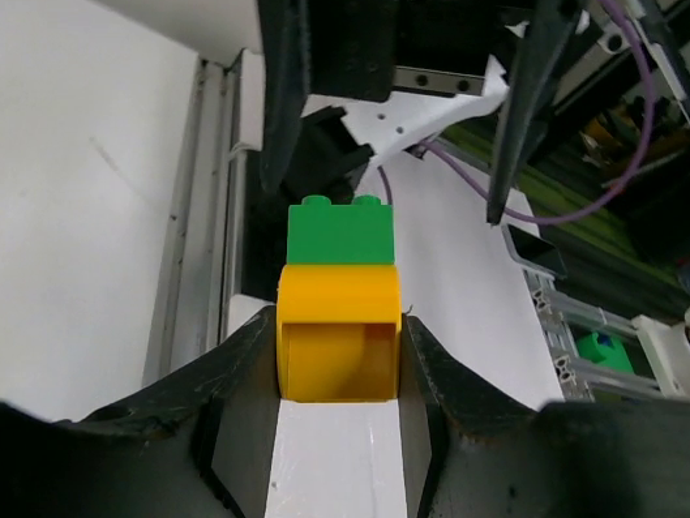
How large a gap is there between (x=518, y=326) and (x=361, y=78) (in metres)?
0.596

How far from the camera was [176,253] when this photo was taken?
49.1 centimetres

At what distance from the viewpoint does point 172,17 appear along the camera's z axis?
67.0 cm

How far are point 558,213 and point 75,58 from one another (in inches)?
132.81

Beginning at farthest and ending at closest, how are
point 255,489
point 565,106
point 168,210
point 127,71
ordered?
point 565,106 → point 127,71 → point 168,210 → point 255,489

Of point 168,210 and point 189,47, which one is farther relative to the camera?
point 189,47

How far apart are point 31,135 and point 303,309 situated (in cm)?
44.5

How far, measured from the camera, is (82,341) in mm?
393

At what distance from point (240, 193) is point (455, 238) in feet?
1.190

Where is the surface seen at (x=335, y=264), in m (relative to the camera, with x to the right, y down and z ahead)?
(-0.002, 0.001, 0.142)

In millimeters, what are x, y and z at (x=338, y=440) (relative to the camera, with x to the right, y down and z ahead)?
(-6, 168, 472)

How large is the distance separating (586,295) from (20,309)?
311.5cm

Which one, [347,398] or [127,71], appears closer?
[347,398]

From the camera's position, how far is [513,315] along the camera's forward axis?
75.5 centimetres

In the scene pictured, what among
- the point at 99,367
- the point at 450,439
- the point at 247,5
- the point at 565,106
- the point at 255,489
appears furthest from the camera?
the point at 565,106

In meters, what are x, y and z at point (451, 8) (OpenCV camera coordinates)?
(0.046, -0.108, 0.221)

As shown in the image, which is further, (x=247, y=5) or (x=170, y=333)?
(x=247, y=5)

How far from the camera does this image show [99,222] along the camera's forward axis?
1.495ft

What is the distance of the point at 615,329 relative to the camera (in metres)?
0.891

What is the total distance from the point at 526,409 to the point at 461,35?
19.8 centimetres

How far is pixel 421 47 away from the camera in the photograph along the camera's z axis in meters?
0.238

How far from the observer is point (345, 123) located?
47.1cm

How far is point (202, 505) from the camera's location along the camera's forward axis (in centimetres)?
7.6
